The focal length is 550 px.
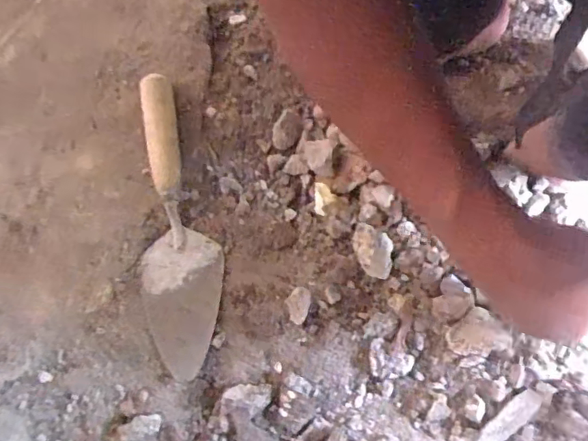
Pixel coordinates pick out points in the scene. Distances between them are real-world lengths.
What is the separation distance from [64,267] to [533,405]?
0.46 meters

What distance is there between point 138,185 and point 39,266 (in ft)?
0.41

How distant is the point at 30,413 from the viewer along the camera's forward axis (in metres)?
0.49

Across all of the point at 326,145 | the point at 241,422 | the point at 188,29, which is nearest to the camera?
the point at 241,422

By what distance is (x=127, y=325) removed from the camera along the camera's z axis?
523mm

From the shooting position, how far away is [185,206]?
0.58 metres

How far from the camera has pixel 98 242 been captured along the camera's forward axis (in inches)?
21.98

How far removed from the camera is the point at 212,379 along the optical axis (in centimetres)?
50.9

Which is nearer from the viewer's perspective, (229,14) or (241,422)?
(241,422)

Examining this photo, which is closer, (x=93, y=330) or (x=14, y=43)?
(x=93, y=330)

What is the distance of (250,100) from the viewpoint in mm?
607

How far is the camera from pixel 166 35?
24.07 inches

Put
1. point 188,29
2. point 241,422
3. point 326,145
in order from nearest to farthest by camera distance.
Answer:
1. point 241,422
2. point 326,145
3. point 188,29

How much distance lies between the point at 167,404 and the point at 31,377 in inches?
4.99

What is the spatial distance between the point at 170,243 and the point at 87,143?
149 millimetres

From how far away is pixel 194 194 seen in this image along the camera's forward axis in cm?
58.5

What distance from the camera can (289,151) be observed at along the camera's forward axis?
0.58 metres

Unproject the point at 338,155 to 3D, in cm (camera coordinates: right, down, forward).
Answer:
(4.6, -6.7, 55.9)

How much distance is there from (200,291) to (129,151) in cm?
17.7

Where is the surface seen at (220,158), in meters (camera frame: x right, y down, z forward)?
(-0.078, -0.066, 0.586)

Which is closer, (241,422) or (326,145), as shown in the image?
(241,422)

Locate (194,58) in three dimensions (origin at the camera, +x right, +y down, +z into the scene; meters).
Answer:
(-0.108, -0.177, 0.601)

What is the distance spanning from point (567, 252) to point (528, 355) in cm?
17.7
